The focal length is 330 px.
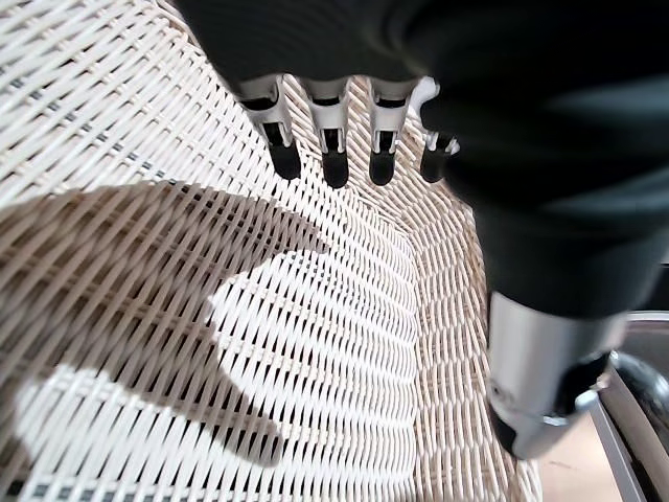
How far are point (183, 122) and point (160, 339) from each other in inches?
3.88

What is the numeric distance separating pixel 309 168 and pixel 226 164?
0.061 m

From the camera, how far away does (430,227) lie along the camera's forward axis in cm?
26.6

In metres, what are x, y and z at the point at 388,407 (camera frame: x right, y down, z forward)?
(0.026, 0.078, 0.186)

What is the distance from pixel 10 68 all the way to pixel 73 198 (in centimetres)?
4.8

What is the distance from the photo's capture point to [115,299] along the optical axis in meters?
0.107

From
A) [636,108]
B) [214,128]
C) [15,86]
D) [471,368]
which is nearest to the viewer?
[636,108]

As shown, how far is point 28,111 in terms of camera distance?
10.6cm

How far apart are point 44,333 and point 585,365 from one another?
13.6cm

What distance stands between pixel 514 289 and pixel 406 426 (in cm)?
15.9

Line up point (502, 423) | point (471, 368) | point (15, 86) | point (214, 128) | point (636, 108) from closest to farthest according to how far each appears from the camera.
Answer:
1. point (636, 108)
2. point (502, 423)
3. point (15, 86)
4. point (214, 128)
5. point (471, 368)

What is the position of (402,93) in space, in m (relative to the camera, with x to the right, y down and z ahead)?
(0.019, -0.054, 0.101)

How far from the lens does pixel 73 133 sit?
4.50 inches

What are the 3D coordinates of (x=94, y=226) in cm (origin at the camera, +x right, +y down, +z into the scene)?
(-8.3, -1.5, 11.1)

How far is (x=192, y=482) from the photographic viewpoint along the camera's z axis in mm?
107

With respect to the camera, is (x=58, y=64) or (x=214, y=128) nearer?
(x=58, y=64)

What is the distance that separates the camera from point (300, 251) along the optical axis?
0.180m

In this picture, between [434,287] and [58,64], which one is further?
[434,287]

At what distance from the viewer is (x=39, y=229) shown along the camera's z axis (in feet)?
0.326

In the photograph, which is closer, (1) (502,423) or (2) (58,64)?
(1) (502,423)

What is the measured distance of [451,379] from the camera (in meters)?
0.206

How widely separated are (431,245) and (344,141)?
15.6cm

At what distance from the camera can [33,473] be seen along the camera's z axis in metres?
0.082
